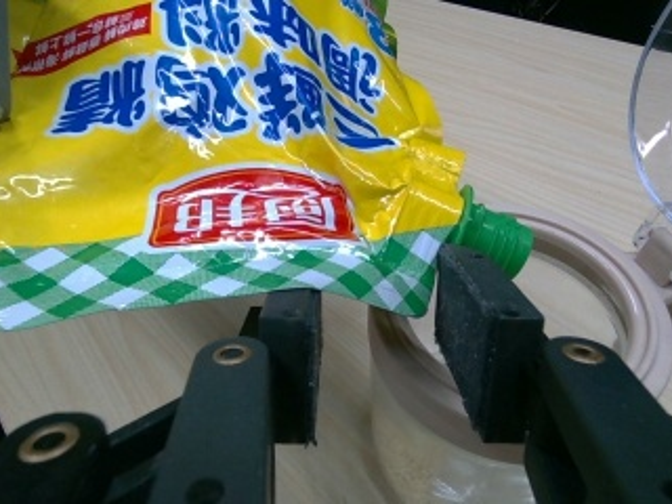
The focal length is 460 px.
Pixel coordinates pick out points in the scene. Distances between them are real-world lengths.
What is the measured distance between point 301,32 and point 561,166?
266 millimetres

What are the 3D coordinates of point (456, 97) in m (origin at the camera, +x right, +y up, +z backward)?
(0.106, 0.136, -0.400)

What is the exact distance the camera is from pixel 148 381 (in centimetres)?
21.8

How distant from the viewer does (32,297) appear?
0.291ft

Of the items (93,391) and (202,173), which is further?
(93,391)

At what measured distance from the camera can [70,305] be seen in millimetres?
90

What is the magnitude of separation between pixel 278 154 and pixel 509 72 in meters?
0.396

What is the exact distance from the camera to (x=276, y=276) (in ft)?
0.291

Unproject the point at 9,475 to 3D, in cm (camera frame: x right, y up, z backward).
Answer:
(-3.6, -2.5, -5.0)

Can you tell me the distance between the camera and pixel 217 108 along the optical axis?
106mm

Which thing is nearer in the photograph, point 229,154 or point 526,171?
point 229,154

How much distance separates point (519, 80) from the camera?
41.6 cm

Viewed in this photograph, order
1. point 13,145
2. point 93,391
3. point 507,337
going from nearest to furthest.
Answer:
point 507,337
point 13,145
point 93,391

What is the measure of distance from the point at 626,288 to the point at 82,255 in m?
0.136

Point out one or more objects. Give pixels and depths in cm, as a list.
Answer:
- beige jar [622, 305]: 12.4 cm

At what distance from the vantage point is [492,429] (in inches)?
2.99

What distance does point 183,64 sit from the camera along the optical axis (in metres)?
0.105
